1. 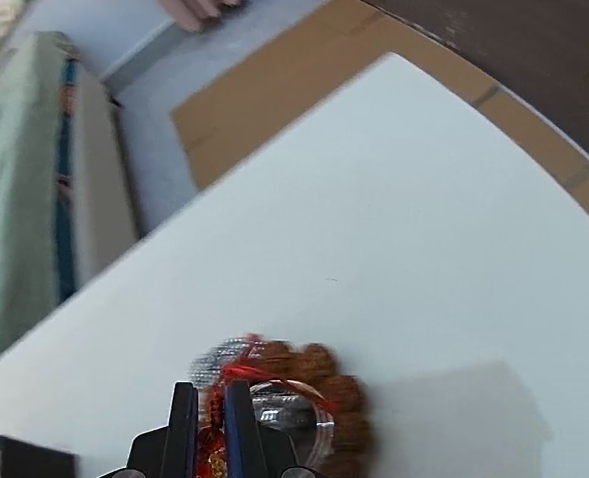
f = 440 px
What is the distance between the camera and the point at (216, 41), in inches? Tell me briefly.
55 in or so.
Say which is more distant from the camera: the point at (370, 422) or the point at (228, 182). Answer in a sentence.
That's the point at (228, 182).
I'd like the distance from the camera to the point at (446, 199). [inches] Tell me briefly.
8 in from the camera.
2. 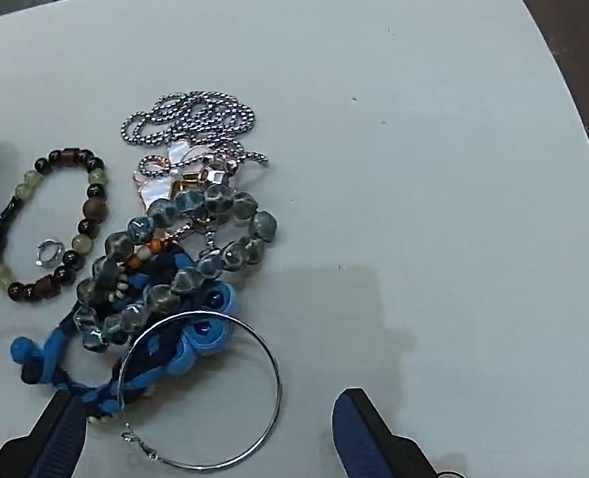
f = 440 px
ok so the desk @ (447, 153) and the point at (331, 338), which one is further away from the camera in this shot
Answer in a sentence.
That would be the desk @ (447, 153).
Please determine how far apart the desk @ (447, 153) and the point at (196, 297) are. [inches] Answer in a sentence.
That's roughly 5 in.
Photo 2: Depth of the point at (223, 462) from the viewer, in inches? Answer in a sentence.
That's 5 in.
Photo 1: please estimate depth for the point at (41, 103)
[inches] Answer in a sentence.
Its depth is about 33 in.
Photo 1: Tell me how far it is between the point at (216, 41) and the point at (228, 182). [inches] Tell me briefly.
roughly 52 in
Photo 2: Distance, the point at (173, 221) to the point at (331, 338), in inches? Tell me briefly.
Approximately 3 in.
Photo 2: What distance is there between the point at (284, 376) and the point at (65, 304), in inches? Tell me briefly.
Estimated: 3 in.
